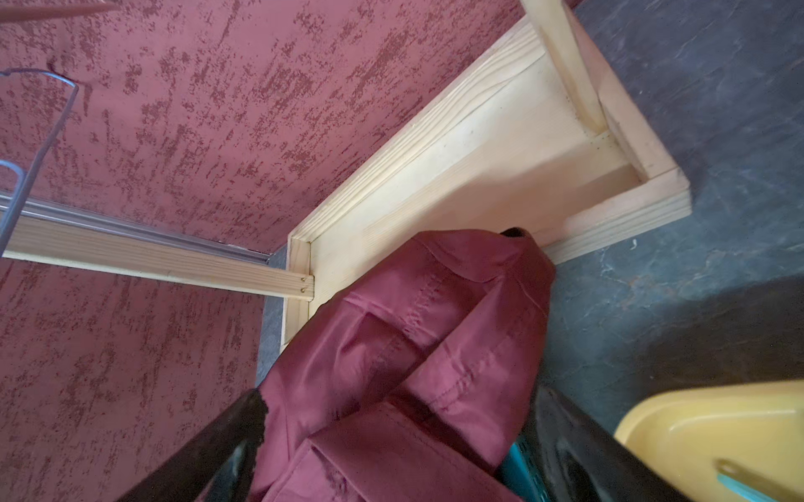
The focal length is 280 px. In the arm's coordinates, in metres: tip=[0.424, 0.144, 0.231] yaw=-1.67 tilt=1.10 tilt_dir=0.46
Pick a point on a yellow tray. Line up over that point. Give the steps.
Yellow tray: pixel (699, 433)
Where the gripper would land: (533, 393)
Error right in the picture: about 0.058 m
Error up in the picture: about -0.022 m
Picture right, in the arm's axes = (cos(yaw), sin(yaw)) = (cos(-1.67), sin(-1.67)) = (-0.099, -0.995)
Picture up, in the arm's axes = (-sin(yaw), cos(yaw)) = (0.995, -0.099)
Move = error right * picture right + error up * picture up = 0.058 * (-0.099, -0.995) + (-0.022) * (0.995, -0.099) = (-0.028, -0.056) m
Target = tip + move = (0.424, 0.144) + (-0.028, -0.056) = (0.396, 0.088) m
Length of the move = sqrt((-0.028)^2 + (-0.056)^2) = 0.063 m
Lined up before the move (within 0.02 m)? 0.063 >= 0.02, so no
